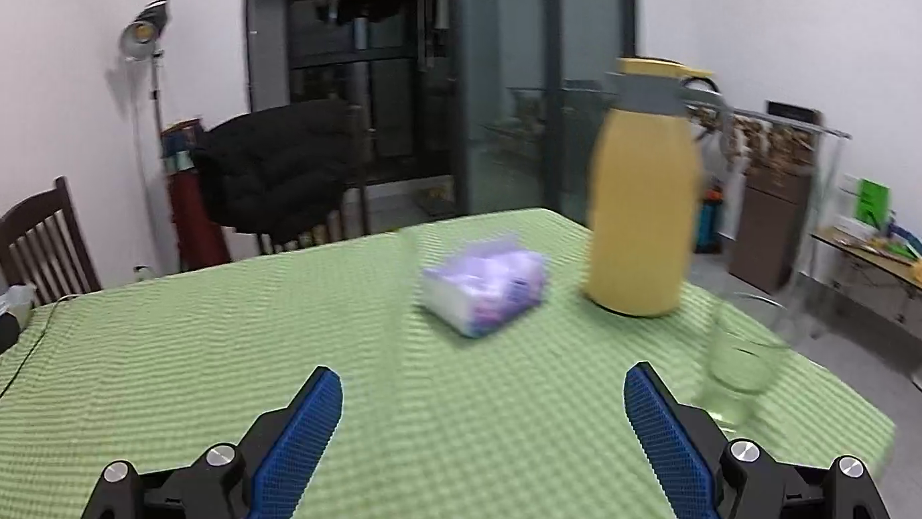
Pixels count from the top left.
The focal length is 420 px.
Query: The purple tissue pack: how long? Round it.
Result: About 15 cm.
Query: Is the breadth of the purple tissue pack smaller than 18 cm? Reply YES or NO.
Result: YES.
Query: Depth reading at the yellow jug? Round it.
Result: About 45 cm.
